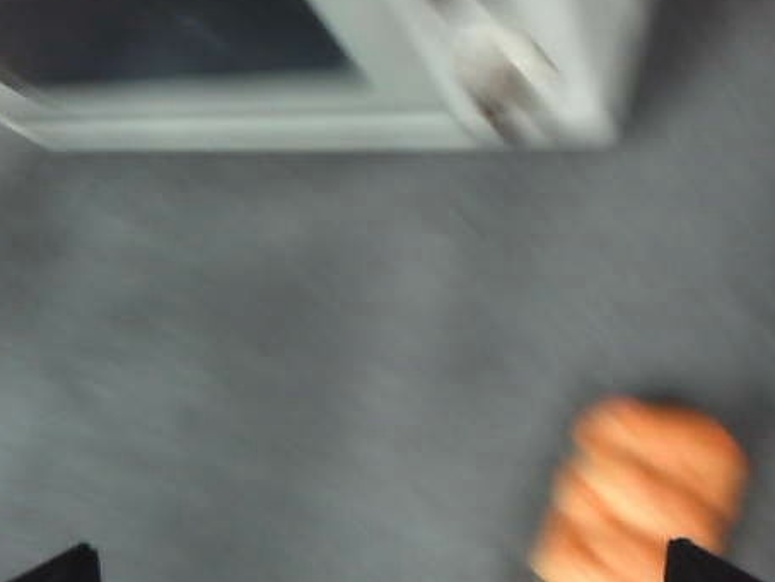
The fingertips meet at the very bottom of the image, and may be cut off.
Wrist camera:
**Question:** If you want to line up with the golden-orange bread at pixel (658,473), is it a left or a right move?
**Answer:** right

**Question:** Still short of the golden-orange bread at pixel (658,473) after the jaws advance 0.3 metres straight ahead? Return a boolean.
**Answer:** false

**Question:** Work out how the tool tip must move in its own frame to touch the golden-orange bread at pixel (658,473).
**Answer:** 0.096 metres to the right, 0.055 metres down and 0.135 metres forward

